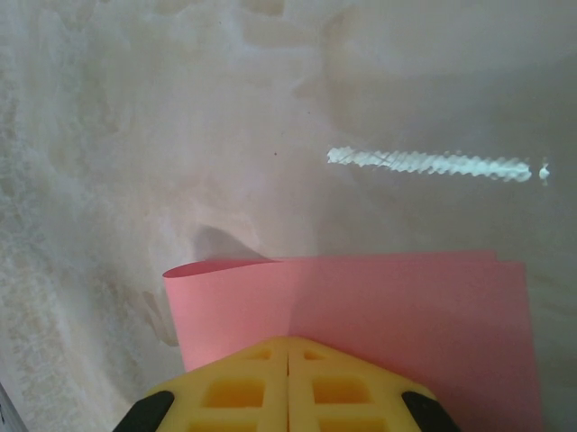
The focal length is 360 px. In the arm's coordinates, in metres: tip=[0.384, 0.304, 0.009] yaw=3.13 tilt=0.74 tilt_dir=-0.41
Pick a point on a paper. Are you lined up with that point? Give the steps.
Paper: at (406, 306)
Going straight down, the gripper lands at: (296, 350)
Error right in the picture ≈ 0.031 m
Error up in the picture ≈ 0.022 m
Picture right, in the arm's axes = (cos(yaw), sin(yaw)) = (cos(3.13), sin(3.13)) = (-1.000, 0.012)
Picture up, in the arm's axes = (-sin(yaw), cos(yaw)) = (-0.012, -1.000)
Move = error right · picture right + error up · picture up = 0.031 · (-1.000, 0.012) + 0.022 · (-0.012, -1.000) = (-0.031, -0.022) m
New position = tip + move = (0.384, 0.304) + (-0.031, -0.022) = (0.353, 0.282) m
Length of the move = √((-0.031)² + (-0.022)²) = 0.038 m
Lined up (within 0.02 m)? 0.038 ≥ 0.02, so no
